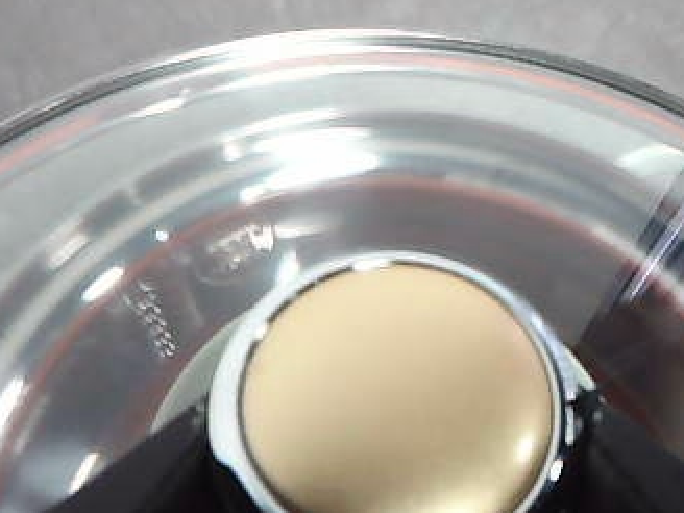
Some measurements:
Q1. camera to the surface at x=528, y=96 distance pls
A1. 211 millimetres

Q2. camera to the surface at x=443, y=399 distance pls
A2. 105 millimetres

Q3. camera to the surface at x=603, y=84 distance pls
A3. 210 millimetres

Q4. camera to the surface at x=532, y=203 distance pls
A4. 209 millimetres

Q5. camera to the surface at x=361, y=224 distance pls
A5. 208 millimetres

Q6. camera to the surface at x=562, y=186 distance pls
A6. 208 millimetres

